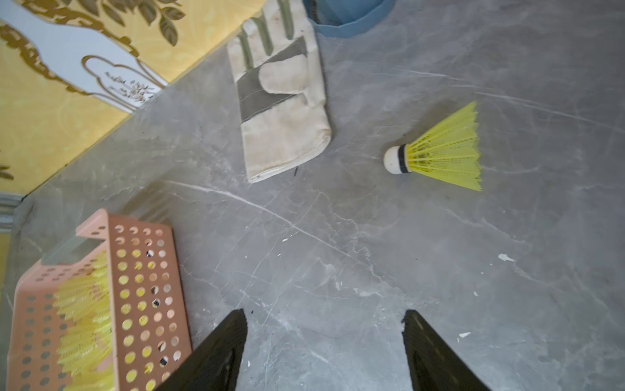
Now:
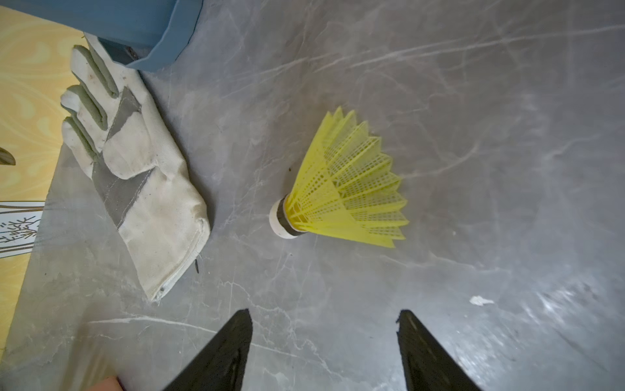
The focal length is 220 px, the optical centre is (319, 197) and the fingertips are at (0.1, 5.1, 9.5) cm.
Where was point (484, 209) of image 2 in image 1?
[529, 203]
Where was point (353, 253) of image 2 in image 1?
[428, 202]
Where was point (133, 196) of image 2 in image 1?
[268, 106]
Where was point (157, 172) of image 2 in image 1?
[299, 98]
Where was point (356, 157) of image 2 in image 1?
[459, 143]
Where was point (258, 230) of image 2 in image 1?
[361, 164]
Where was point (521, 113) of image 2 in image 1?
[573, 159]
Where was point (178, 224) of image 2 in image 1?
[300, 136]
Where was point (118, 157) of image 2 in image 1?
[271, 76]
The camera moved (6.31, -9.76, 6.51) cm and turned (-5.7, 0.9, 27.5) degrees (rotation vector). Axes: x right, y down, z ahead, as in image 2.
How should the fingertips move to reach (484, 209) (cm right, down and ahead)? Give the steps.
In image 1: (529, 203)
Lens distortion: small
Without the rotation = (529, 203) rotated by (5.7, -0.9, -27.5) degrees = (501, 84)
Disparity in y = 84 - 209 = -125 px
Pixels from centre = 84 - 197 = -113 px
Depth = (focal length * move down - pixels from centre * move ahead) / disparity = (220 * (-9.76) - (-113) * 6.51) / (-125) = (-2147.2 - (-735.63)) / (-125) = -1411.57 / (-125) = 11.3 cm
Right of the camera = (x - centre x) * depth / focal length = (484 - 319) * 11.3 / 220 = 8.5 cm
Down from the camera = (y - centre y) * depth / focal length = (209 - 197) * 11.3 / 220 = 0.6 cm
Offset = (right, down, depth) - fingertips = (8.5, 0.6, 11.3) - (0.1, 5.1, 9.5) = (8.4, -4.5, 1.8) cm
Between the fingers? no
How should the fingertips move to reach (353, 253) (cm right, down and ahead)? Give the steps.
In image 1: (428, 202)
Lens distortion: small
Without the rotation = (428, 202) rotated by (5.7, -0.9, -27.5) degrees = (410, 130)
Disparity in y = 130 - 253 = -123 px
Pixels from centre = 130 - 197 = -67 px
Depth = (focal length * move down - pixels from centre * move ahead) / disparity = (220 * (-9.76) - (-67) * 6.51) / (-123) = (-2147.2 - (-436.17)) / (-123) = -1711.03 / (-123) = 13.9 cm
Right of the camera ~ 2.2 cm
Down from the camera ~ 3.3 cm
Offset = (right, down, depth) - fingertips = (2.2, 3.3, 13.9) - (0.1, 5.1, 9.5) = (2.1, -1.8, 4.4) cm
Between the fingers? no
